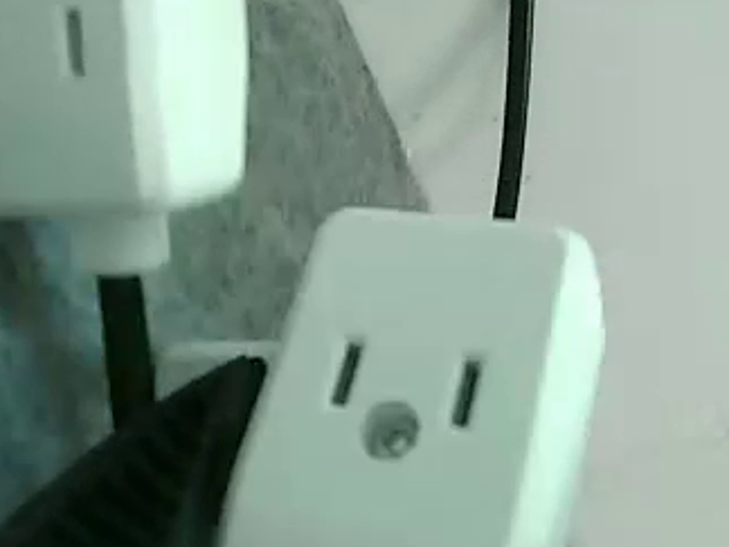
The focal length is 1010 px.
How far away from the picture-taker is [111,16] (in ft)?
0.295

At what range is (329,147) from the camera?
0.663 ft

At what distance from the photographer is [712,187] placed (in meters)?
0.235

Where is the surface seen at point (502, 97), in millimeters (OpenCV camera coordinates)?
(31, -40, 227)

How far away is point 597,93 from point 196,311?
11.6 cm

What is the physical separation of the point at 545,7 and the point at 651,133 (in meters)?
0.040

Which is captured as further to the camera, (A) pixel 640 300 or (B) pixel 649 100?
(A) pixel 640 300

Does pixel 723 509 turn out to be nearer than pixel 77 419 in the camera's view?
No

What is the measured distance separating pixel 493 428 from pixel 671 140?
15.2cm

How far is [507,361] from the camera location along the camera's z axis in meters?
0.097

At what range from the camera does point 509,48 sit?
0.210 meters

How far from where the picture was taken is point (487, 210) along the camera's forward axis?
25.0cm

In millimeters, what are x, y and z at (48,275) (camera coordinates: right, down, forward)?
(-38, 0, 122)

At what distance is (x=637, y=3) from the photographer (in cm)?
20.8

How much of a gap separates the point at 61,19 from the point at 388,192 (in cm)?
14.2

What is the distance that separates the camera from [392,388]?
0.327ft

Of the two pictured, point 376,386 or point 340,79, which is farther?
point 340,79

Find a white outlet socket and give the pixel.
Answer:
[394, 467]
